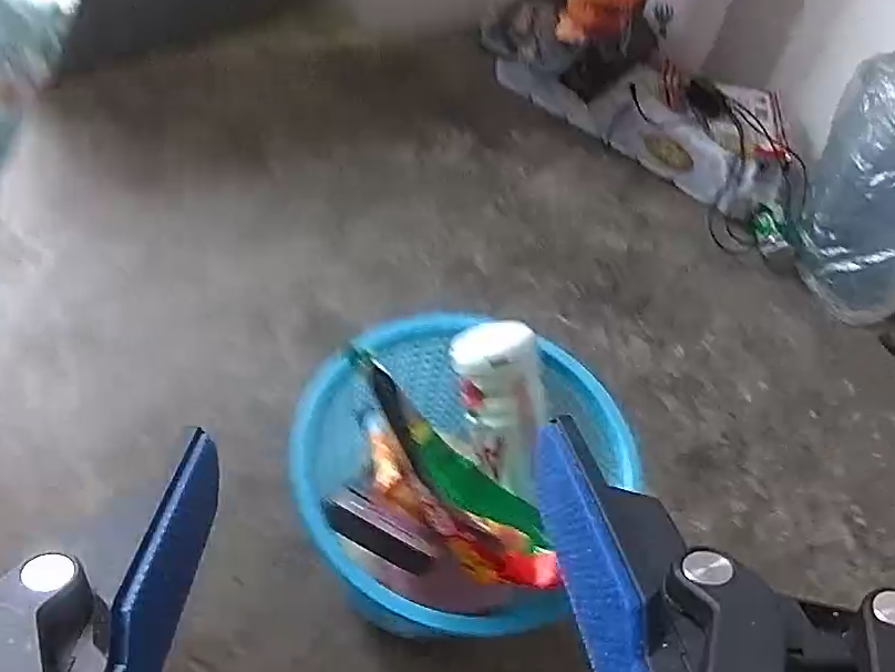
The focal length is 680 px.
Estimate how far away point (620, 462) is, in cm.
47.3
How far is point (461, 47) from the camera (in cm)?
125.8
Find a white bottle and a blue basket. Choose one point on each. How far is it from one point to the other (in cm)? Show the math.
White bottle: pixel (492, 357), depth ≈ 48.0 cm
Blue basket: pixel (326, 451), depth ≈ 47.9 cm
Difference in the image plane ≈ 13.7 cm
Depth difference = 48.0 - 47.9 = 0.1 cm
Straight-line distance = √(difference in the image plane² + depth difference²) = √(13.7² + 0.1²) = 13.7 cm
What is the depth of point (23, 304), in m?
0.760
